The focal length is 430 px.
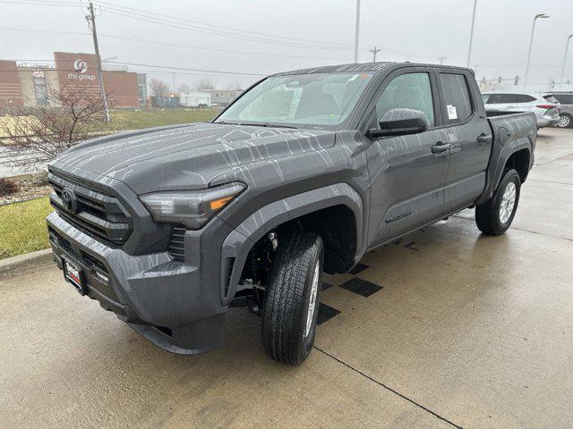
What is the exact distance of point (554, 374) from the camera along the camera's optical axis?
8.46ft

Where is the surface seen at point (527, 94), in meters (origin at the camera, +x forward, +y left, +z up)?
(16.66, -9.40, 4.69)

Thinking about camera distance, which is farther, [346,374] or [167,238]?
[346,374]

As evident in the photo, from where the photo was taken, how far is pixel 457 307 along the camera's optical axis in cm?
341

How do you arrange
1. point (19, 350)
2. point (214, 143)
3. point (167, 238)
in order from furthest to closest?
point (19, 350), point (214, 143), point (167, 238)

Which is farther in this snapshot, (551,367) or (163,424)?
(551,367)

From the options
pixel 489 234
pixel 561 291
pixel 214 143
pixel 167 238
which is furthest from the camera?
pixel 489 234

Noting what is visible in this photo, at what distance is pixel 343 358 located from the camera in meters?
2.77

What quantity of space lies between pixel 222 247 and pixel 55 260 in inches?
52.9

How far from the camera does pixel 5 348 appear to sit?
9.64 feet

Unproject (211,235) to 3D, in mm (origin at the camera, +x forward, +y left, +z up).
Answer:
(1986, 347, -98)

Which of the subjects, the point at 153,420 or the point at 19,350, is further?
the point at 19,350

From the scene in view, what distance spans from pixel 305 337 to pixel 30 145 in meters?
7.66

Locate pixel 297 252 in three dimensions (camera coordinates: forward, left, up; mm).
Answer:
(2461, -64, -219)

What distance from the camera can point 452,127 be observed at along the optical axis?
12.6ft

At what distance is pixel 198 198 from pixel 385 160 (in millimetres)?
1569

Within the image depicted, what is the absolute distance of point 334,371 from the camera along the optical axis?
104 inches

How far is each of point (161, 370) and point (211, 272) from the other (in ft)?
3.47

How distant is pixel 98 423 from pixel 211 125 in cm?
218

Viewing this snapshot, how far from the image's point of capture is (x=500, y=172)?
460 centimetres

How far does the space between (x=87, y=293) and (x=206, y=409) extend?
3.02 ft

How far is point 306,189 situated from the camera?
2.44 metres

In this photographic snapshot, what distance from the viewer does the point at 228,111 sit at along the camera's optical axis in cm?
395
